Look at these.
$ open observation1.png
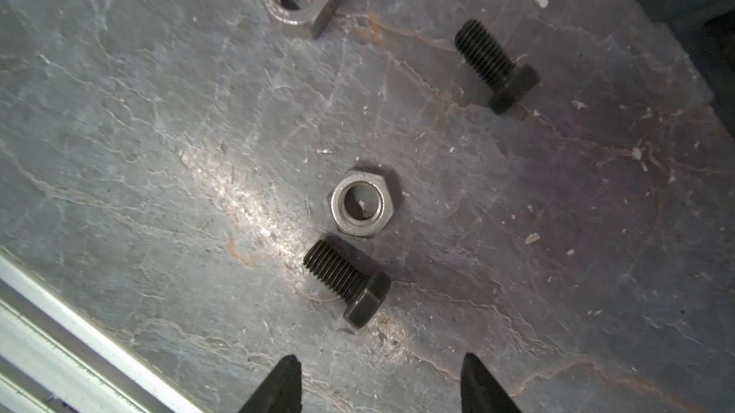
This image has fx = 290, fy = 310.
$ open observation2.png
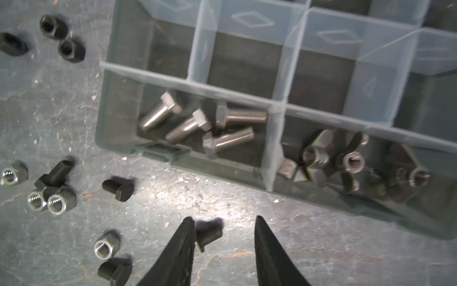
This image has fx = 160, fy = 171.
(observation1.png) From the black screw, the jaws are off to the left as seen in the photo.
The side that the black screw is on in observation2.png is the left.
